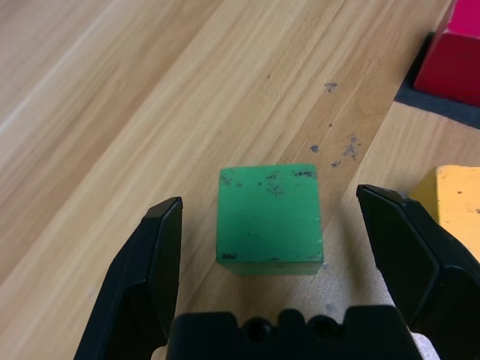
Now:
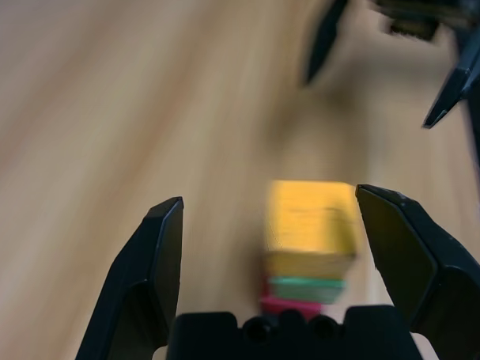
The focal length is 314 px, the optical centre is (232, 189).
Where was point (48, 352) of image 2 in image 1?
[138, 93]
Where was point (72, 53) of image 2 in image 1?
out of view
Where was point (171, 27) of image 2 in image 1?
out of view
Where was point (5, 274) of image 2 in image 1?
[102, 16]
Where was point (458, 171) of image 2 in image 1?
out of view
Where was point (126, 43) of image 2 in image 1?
out of view
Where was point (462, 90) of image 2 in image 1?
out of view
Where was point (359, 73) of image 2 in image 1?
out of view
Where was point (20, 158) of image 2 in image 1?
out of view
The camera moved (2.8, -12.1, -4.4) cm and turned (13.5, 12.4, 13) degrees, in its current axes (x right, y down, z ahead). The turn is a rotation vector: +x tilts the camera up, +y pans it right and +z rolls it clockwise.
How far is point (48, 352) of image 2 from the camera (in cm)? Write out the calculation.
Same point in image 1: (138, 93)
Lens distortion: small
Corrected for the turn = (138, 93) rotated by (-13.5, -12.4, -13) degrees = (50, 197)
Disparity in y = 197 - 352 = -155 px
Pixels from centre = 197 - 189 = 8 px
Depth = (focal length * move down - pixels from centre * move ahead) / disparity = (314 * (-12.1) - 8 * (-4.4)) / (-155) = (-3799.4 - (-35.2)) / (-155) = -3764.2 / (-155) = 24.3 cm
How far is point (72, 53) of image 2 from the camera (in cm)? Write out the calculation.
Same point in image 1: out of view, so can't triangulate
Depth ≈ 43.8 cm
